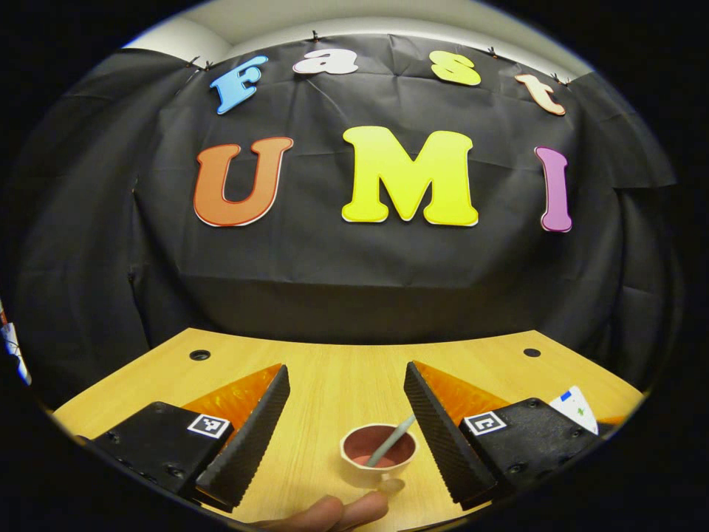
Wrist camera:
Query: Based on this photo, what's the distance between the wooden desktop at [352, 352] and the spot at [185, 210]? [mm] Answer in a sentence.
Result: Measured point to point, the wooden desktop at [352, 352] and the spot at [185, 210] are 604 millimetres apart.
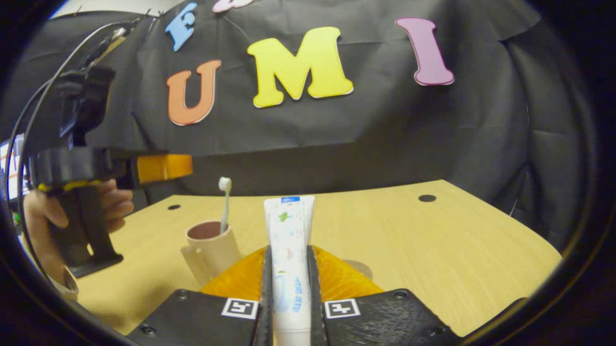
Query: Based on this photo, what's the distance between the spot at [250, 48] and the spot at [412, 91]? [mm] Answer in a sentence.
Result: Measured point to point, the spot at [250, 48] and the spot at [412, 91] are 638 millimetres apart.
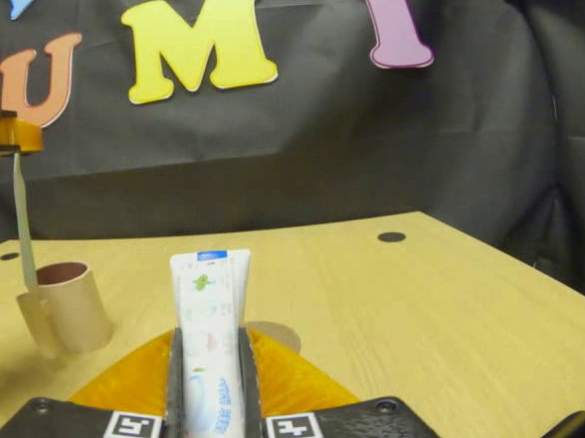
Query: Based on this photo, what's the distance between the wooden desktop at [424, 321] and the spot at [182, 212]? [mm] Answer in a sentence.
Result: Measured point to point, the wooden desktop at [424, 321] and the spot at [182, 212] are 567 millimetres apart.
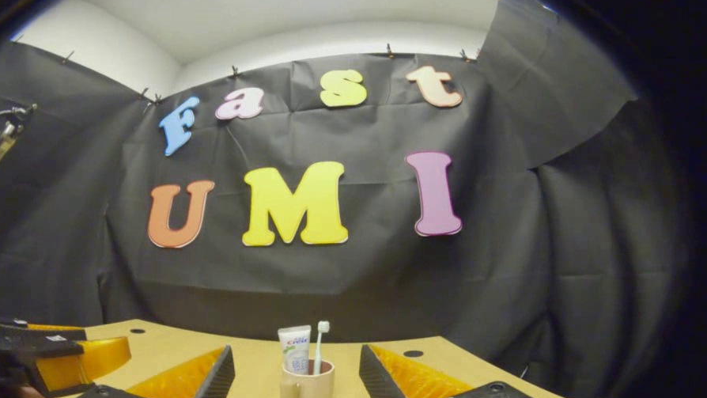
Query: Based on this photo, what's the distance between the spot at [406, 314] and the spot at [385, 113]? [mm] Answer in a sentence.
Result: Measured point to point, the spot at [406, 314] and the spot at [385, 113] are 825 millimetres apart.
